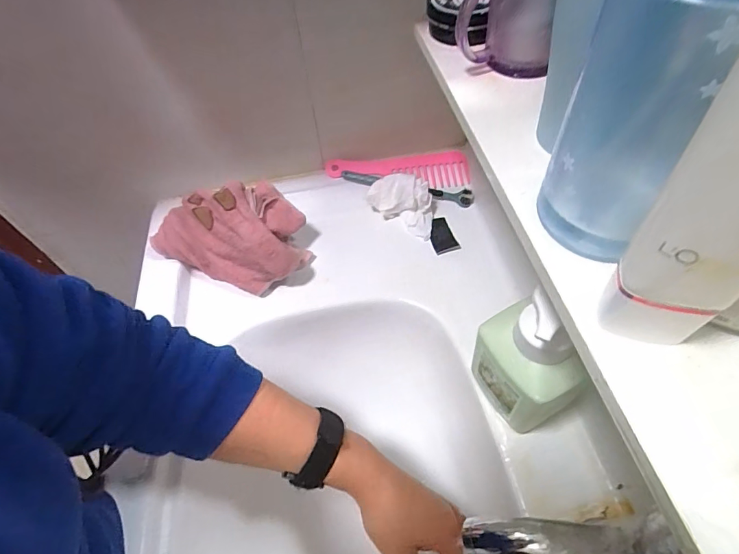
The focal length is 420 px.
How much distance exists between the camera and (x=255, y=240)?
1.662ft

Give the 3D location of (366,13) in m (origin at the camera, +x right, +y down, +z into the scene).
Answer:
(-0.005, -0.388, 0.625)

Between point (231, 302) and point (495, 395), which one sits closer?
point (495, 395)

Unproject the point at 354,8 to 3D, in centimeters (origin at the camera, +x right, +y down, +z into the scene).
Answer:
(-2.2, -38.3, 60.6)

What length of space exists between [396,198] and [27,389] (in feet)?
1.494

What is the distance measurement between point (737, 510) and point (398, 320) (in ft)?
1.275

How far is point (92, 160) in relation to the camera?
0.606m

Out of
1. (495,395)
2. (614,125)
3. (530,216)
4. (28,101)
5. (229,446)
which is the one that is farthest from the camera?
(28,101)

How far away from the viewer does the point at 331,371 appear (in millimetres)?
562

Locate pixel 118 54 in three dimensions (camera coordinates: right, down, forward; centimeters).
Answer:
(-26.9, -23.8, 45.5)

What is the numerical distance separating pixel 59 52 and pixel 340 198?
1.165ft

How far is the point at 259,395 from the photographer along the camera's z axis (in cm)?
33.7

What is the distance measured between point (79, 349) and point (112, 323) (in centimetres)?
3.1

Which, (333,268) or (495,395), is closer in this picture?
(495,395)

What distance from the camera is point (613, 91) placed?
0.679 feet

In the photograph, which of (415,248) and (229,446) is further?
(415,248)

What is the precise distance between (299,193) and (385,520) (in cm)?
44.6

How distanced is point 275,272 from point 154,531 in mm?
284

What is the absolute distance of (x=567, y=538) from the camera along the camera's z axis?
0.923 feet

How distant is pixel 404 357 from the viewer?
0.551m

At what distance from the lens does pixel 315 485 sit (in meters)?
0.366

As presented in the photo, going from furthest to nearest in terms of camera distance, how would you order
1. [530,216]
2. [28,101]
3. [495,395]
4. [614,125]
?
[28,101]
[495,395]
[530,216]
[614,125]

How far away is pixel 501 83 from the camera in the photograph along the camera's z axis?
347mm
